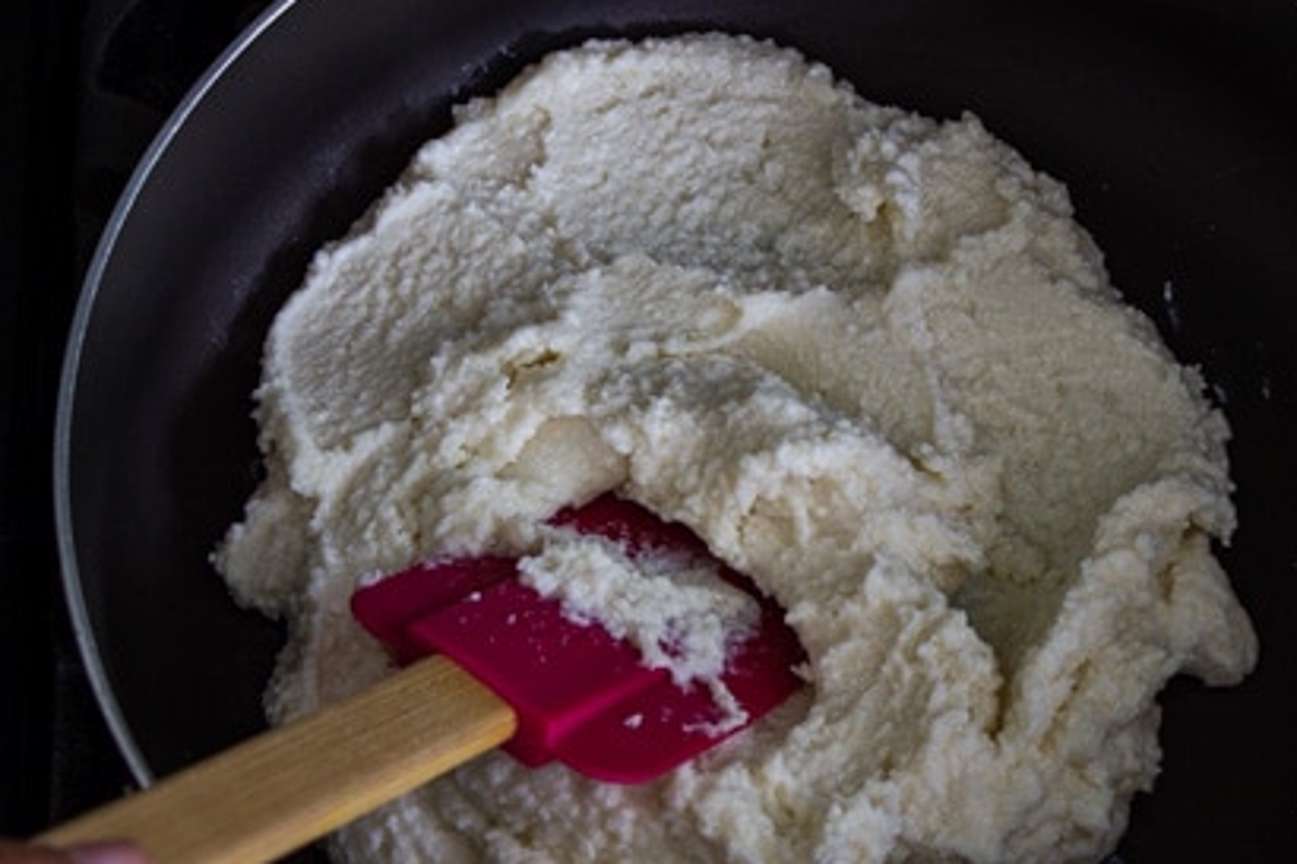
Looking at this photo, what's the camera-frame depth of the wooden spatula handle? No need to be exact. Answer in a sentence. Its depth is about 53 cm.
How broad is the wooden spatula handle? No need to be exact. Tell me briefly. Just about 2 cm.
